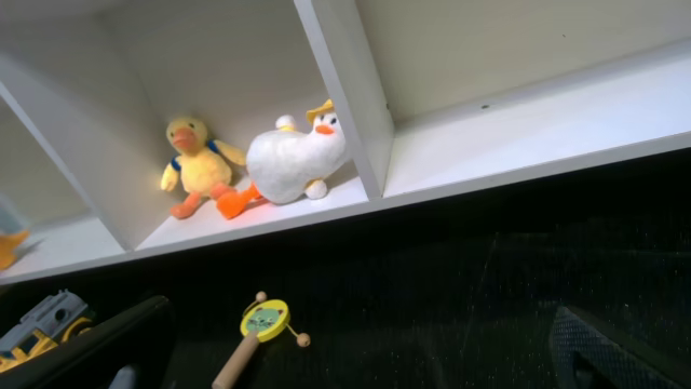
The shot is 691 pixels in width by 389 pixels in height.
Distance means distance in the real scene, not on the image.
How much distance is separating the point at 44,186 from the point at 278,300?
0.624 m

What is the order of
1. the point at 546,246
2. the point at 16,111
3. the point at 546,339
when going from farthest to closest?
the point at 16,111 > the point at 546,246 > the point at 546,339

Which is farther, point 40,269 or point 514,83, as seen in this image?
point 40,269

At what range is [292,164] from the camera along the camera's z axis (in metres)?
0.345

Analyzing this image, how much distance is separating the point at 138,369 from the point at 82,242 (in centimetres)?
54.1

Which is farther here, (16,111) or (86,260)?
(86,260)

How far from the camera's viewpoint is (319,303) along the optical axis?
36.3 cm

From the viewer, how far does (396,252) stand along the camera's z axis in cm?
38.9

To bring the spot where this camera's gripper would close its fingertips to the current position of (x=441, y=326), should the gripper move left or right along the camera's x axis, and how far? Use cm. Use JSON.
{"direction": "right", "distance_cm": 7.9}

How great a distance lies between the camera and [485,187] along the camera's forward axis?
29.2cm

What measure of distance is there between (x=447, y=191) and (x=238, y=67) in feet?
1.056

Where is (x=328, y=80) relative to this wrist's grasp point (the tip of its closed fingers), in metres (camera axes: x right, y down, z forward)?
(-0.012, -0.120, 0.169)

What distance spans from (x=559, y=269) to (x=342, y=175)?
0.218 meters

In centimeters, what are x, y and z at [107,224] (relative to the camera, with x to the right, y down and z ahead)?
(-27.5, 3.1, 40.9)

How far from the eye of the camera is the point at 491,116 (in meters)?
0.391

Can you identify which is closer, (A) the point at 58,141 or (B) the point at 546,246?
(B) the point at 546,246

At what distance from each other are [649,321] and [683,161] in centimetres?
21.3

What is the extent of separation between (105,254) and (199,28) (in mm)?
309

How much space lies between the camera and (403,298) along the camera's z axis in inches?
12.95

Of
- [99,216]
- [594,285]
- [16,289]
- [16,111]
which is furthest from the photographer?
[16,289]

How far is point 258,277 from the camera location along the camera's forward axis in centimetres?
44.4

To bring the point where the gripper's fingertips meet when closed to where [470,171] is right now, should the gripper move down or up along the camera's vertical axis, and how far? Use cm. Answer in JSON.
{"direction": "up", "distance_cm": 5.3}

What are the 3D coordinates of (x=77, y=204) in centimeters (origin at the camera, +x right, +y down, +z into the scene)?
(-53.6, 1.4, 70.6)

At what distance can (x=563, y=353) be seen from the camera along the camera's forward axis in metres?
0.078

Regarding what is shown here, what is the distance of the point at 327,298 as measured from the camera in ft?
1.197

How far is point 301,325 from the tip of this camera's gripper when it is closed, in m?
0.266

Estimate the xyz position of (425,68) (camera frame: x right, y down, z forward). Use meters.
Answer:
(0.106, -0.166, 0.454)
